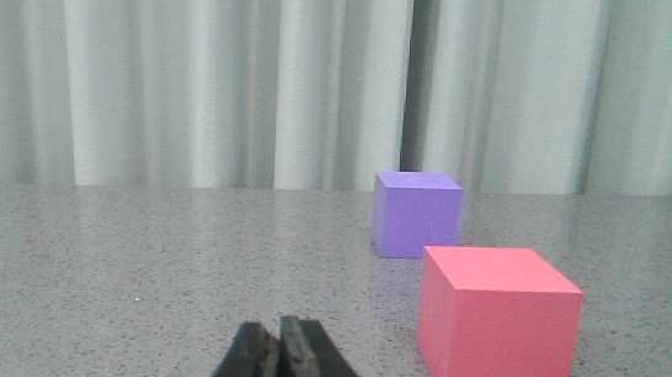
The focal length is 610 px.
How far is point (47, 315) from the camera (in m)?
0.38
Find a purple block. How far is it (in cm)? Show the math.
Location: (417, 204)
Endpoints: (415, 257), (419, 172)
Span in the image = √((419 - 415)² + (257 - 172)²) = 85 px
Real span ≈ 7.2 cm
Distance = focal length × real span / span in the image = 610 × 7.2 / 85 = 51.7 cm
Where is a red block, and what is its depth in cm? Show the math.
Location: (500, 312)
Endpoints: (420, 322), (577, 327)
Span in the image = √((577 - 420)² + (327 - 322)²) = 157 px
Real span ≈ 7.8 cm
Distance = focal length × real span / span in the image = 610 × 7.8 / 157 = 30.3 cm
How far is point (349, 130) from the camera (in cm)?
70.8
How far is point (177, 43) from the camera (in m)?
0.67
